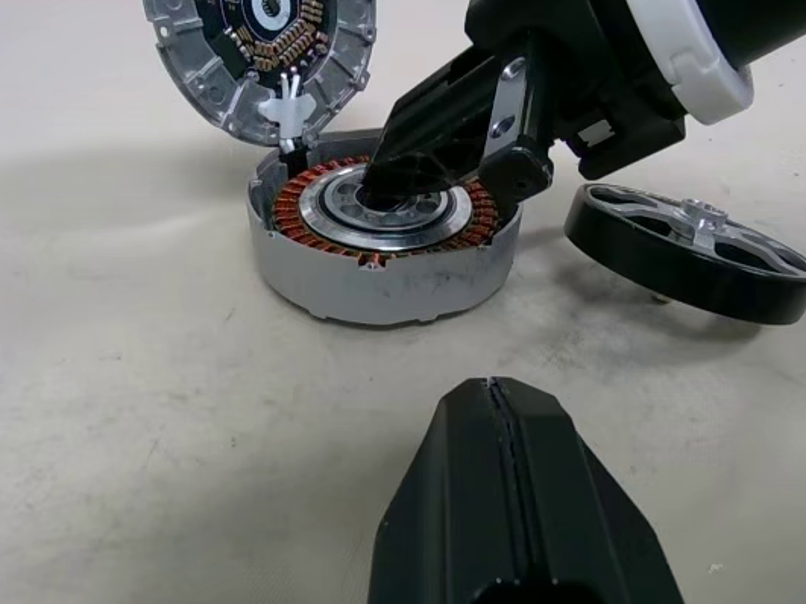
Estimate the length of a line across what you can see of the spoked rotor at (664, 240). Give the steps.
Physical span: about 7.8 cm
Endpoints: (576, 196), (804, 310)
Span in the image = sqrt((804 - 576)^2 + (310 - 196)^2) = 255 px
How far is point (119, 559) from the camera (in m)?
0.127
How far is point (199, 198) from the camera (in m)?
0.246
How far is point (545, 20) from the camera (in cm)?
13.6
